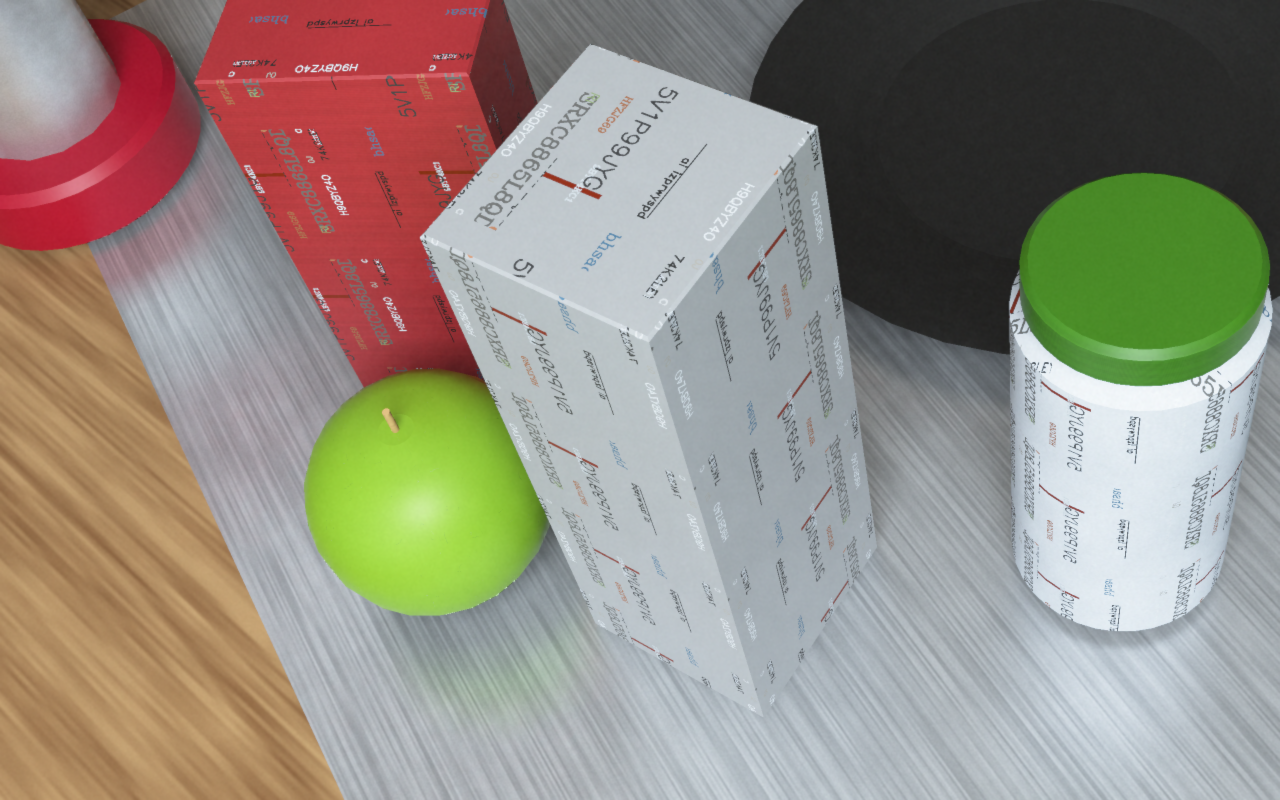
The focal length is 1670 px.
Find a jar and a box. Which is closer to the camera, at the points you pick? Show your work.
Jar: pixel (1133, 394), depth ≈ 41.9 cm
Box: pixel (367, 150), depth ≈ 50.1 cm
Depths: 41.9 < 50.1
Closer to the camera: jar
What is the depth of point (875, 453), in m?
0.579
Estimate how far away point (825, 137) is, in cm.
65.2
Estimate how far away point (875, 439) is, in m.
0.582
